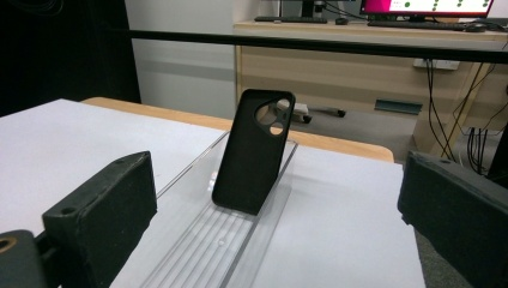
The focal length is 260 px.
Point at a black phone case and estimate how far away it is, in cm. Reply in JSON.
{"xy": [252, 151], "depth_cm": 33.9}
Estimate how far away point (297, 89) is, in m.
1.503
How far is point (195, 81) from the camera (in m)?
1.693
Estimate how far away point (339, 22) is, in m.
1.422
